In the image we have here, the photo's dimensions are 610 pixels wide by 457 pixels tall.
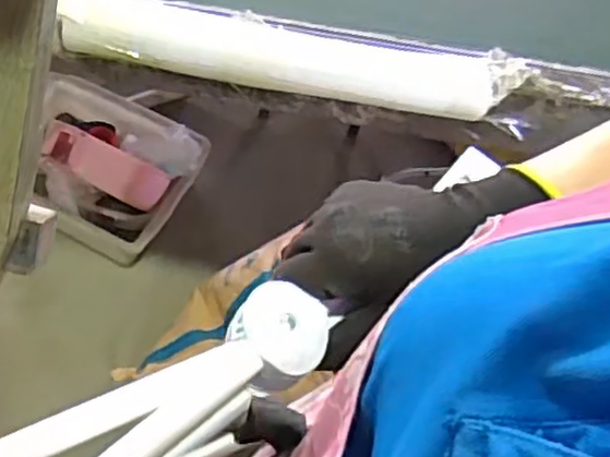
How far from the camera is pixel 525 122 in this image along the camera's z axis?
0.881 metres

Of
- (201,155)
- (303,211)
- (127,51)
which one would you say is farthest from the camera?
(303,211)

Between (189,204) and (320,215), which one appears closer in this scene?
(320,215)

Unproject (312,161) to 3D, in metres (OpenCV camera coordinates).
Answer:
(0.017, -0.168, 1.824)

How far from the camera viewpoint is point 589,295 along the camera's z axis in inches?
9.35

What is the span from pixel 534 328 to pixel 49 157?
58.05 inches

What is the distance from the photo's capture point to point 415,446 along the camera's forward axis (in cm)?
23.5

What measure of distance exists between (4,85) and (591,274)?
18.5 centimetres

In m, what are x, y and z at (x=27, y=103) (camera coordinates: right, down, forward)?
(-0.083, -0.037, 0.202)

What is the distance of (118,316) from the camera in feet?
5.172

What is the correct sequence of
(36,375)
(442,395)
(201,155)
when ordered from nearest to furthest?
(442,395)
(36,375)
(201,155)

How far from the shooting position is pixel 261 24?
2.673ft

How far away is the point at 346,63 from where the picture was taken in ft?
2.696

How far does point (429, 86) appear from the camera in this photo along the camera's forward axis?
0.835 m

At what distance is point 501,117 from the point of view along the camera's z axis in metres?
0.872

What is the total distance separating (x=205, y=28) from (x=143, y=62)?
8.7cm

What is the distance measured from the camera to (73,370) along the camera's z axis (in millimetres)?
1479

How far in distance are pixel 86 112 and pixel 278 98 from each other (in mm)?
1127

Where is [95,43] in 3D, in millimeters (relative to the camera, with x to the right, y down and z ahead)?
(-243, -216, 793)

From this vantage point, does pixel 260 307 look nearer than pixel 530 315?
No

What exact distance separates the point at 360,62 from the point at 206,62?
0.577ft

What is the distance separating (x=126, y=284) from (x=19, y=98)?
146.3 cm

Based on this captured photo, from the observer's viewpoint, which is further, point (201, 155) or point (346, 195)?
point (201, 155)
